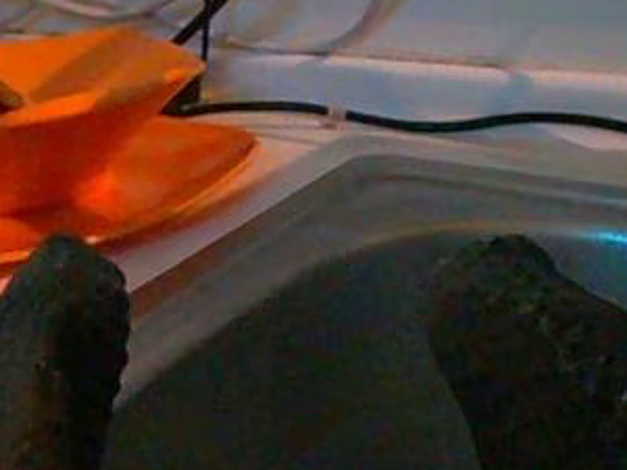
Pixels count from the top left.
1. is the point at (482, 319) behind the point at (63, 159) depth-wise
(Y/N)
N
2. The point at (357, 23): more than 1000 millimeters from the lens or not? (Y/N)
N
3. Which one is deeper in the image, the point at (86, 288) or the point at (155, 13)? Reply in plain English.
The point at (155, 13) lies farther out.
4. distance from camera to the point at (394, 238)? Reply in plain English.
Approximately 344 millimeters.
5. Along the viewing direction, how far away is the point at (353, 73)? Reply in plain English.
473 millimeters.
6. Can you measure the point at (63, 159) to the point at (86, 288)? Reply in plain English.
246 millimeters
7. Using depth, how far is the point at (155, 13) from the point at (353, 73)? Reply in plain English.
That's roughly 135 millimeters.
